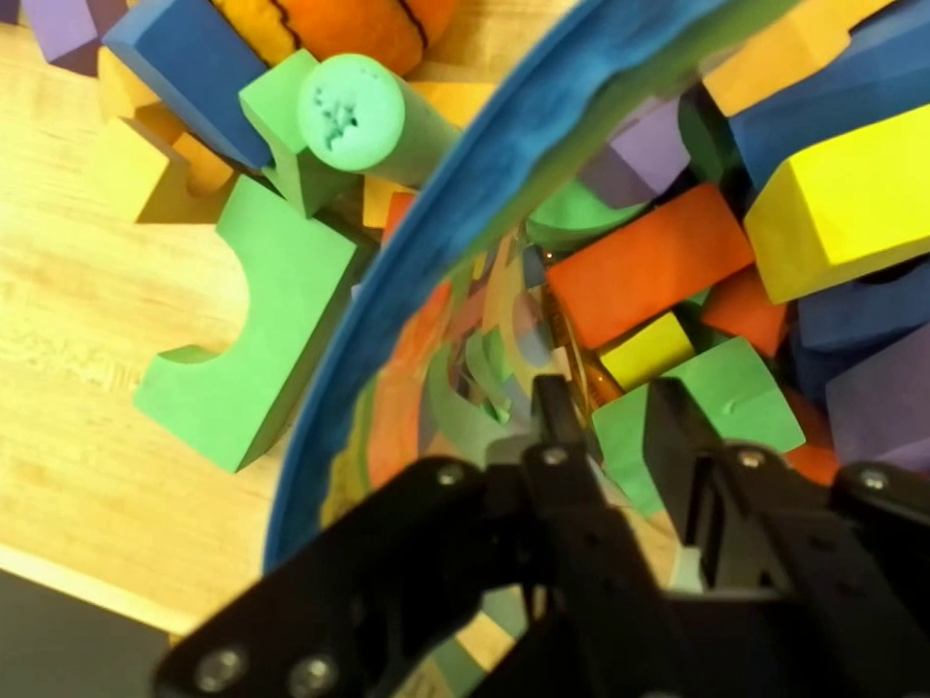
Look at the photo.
[request] If the camera image is displayed rotated a half-turn, which side, left or right, would the orange-red block at x=678, y=250 be on relative to the green block at x=217, y=396?
[reply] left
[request] Suppose the robot is aiming for the green block at x=217, y=396 but is positioned above the orange-red block at x=678, y=250 by mistake. To fix this, should it move left or right?
[reply] left
[request] If the image is read out row by row starting from the top, is the green block at x=217, y=396 reached before the orange-red block at x=678, y=250?
[reply] no
